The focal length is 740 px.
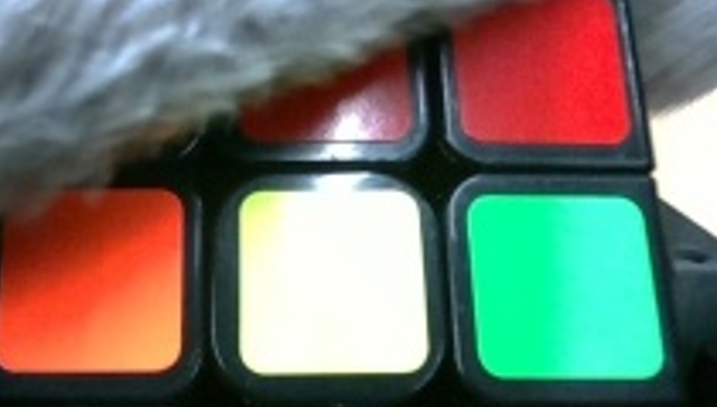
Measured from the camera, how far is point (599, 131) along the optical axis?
0.262 ft

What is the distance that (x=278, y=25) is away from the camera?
0.078m

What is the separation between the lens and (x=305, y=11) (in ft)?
0.259

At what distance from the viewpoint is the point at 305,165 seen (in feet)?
0.242

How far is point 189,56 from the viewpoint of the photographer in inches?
2.91

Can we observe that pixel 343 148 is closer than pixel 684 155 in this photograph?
Yes

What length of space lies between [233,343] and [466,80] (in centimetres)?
3.5

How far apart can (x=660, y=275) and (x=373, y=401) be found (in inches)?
1.19

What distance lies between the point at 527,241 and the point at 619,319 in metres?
0.011

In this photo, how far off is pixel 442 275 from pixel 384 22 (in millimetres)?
26

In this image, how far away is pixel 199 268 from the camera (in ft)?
0.229

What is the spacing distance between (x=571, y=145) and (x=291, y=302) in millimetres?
32

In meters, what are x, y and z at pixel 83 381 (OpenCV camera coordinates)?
(-0.025, 0.016, 0.065)

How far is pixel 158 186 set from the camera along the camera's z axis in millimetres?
71

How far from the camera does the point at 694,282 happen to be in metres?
0.081

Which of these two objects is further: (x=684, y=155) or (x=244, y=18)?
(x=684, y=155)

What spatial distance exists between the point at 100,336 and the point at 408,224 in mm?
31

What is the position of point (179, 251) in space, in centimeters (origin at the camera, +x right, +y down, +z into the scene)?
(-1.7, 0.5, 7.0)

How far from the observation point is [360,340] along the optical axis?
0.229 feet

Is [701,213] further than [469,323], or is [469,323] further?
[701,213]

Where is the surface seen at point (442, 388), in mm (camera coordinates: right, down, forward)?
(7, 17, 72)
